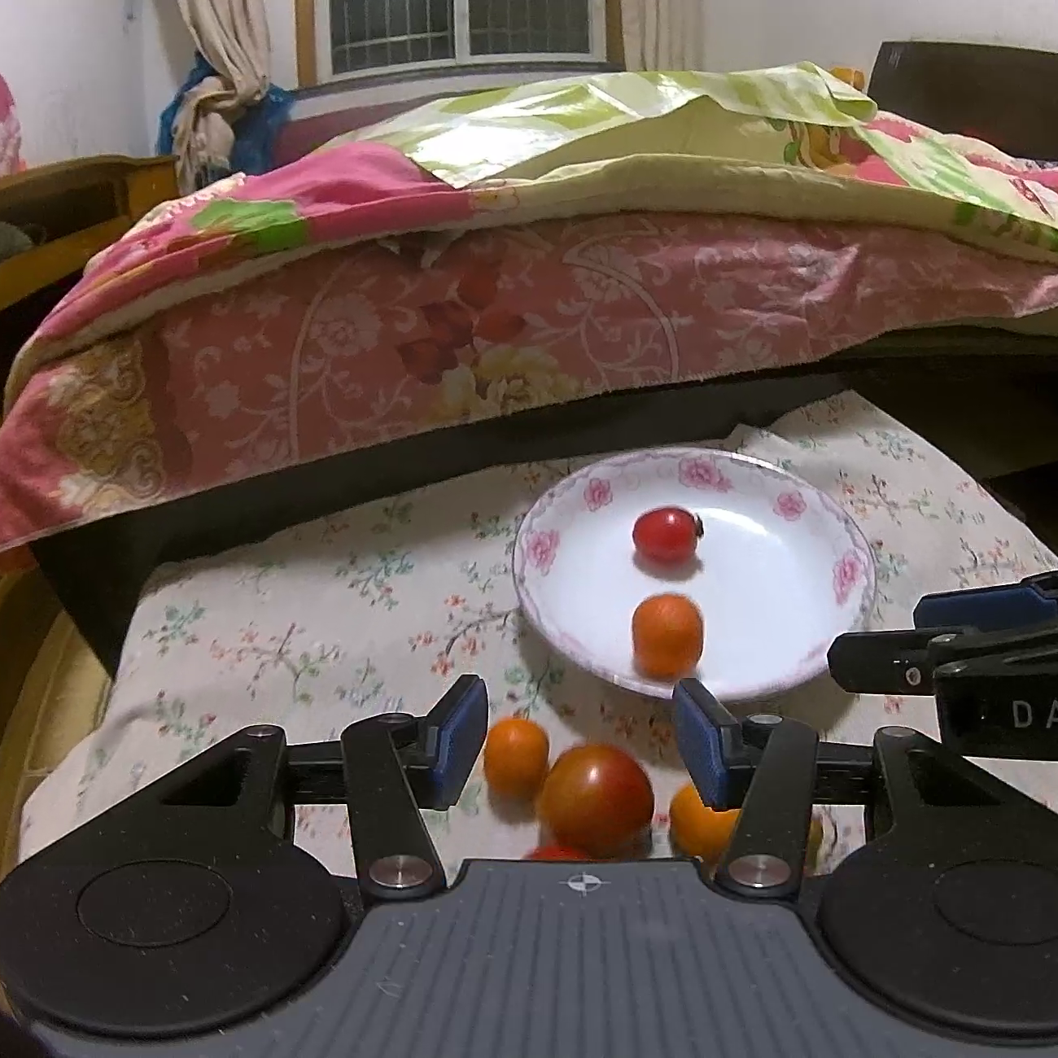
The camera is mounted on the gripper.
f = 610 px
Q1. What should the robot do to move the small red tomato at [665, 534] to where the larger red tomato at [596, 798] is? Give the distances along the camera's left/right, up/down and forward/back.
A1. 3.9 cm left, 9.5 cm down, 11.9 cm back

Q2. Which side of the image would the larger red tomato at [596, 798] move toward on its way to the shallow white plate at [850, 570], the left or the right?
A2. right

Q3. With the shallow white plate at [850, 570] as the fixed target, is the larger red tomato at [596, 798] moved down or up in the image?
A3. up

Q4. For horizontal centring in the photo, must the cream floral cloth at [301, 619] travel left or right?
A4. right

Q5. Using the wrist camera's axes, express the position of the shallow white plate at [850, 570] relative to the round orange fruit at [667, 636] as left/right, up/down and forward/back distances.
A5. 10.3 cm right, 2.6 cm up, 3.9 cm forward

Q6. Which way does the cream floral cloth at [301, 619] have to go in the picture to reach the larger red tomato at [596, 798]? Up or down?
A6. down

